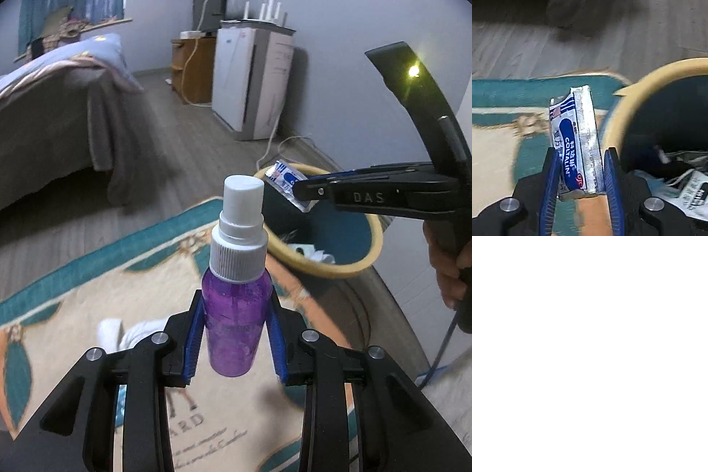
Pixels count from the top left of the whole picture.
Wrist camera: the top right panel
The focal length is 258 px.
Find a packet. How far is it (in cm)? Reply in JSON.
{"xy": [577, 148], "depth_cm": 11.9}
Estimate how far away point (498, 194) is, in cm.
25.4
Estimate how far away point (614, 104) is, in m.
0.273
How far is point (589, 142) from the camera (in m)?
0.119
